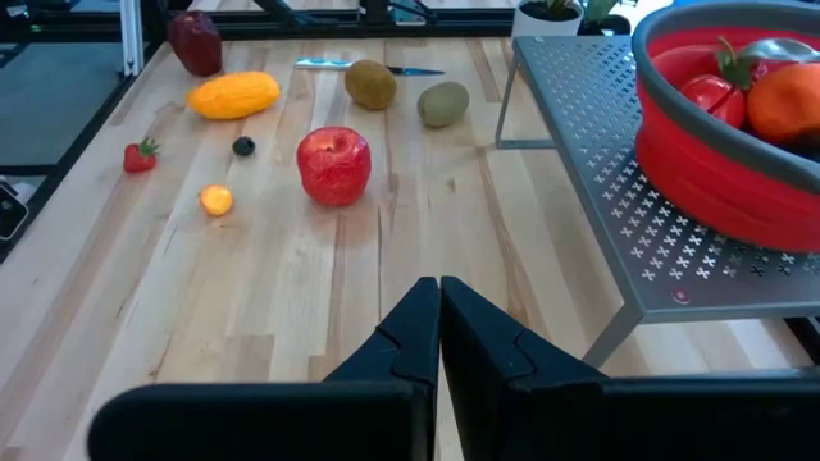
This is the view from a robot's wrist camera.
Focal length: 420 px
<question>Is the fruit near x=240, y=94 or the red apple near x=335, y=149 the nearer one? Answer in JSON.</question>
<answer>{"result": "red apple"}</answer>
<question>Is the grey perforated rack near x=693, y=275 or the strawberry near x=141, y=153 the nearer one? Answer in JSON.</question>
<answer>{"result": "grey perforated rack"}</answer>
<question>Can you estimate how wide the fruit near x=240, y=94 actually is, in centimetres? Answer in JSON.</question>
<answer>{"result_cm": 5.5}</answer>
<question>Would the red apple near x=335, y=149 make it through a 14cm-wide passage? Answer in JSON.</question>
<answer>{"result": true}</answer>
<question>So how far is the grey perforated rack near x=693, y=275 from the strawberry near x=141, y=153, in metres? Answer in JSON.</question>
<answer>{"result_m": 0.540}</answer>
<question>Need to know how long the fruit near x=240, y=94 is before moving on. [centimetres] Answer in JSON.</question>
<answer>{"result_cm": 10.8}</answer>
